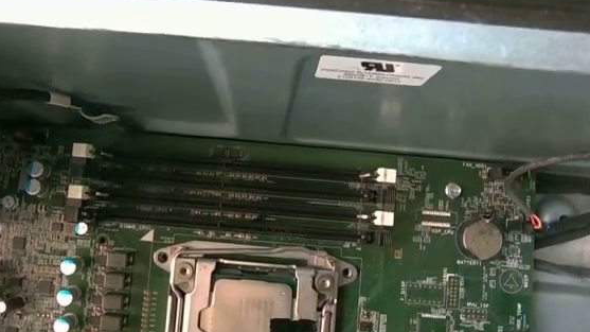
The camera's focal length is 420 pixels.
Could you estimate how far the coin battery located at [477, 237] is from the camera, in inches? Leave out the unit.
8.3
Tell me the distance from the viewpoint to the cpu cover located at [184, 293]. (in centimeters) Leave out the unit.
21.0
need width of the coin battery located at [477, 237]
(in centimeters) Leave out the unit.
2.3
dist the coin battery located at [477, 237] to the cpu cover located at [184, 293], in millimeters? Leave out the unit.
149
